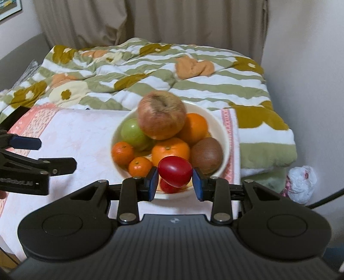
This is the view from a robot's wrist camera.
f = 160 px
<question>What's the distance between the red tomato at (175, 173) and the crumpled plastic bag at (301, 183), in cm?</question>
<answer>62 cm</answer>
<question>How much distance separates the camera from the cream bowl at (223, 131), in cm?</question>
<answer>27 cm</answer>
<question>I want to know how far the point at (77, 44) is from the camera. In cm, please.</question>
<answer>121 cm</answer>
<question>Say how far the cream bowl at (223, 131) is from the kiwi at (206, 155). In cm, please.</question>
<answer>7 cm</answer>
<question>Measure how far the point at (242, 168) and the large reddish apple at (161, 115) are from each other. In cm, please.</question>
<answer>33 cm</answer>
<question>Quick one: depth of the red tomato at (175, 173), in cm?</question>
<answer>13 cm</answer>
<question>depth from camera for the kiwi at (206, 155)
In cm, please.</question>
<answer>22 cm</answer>
